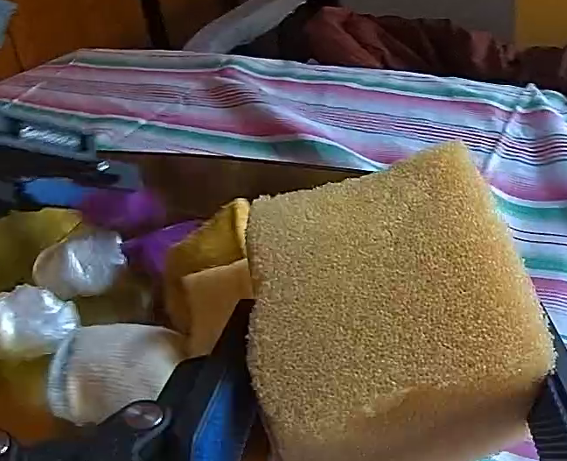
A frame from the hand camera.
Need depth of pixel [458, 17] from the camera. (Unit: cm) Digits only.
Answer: 91.9
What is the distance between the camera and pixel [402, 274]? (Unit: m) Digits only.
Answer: 0.100
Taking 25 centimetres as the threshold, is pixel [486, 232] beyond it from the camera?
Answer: No
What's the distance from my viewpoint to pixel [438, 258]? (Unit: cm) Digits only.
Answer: 10.1
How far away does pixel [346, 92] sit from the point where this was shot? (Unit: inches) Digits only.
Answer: 19.6
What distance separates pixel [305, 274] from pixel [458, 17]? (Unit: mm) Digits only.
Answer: 965
